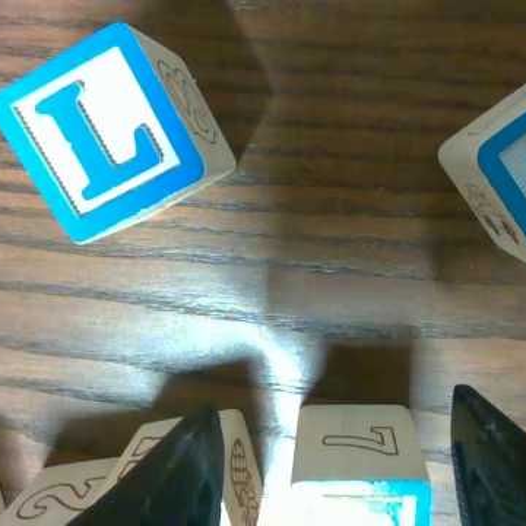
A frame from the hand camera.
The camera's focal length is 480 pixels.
If a scanner read this picture from top to bottom, which of the blue-faced cube at (104, 119) or the airplane-sided cube at (361, 484) would get scanned last? The airplane-sided cube
If the blue-faced cube at (104, 119) were packed so it is in the same image column as the airplane-sided cube at (361, 484), would that mean pushing it left? No
From the viewpoint of someone facing the lens, which side is the blue-faced cube at (104, 119) on when compared to the airplane-sided cube at (361, 484), left or right? Right
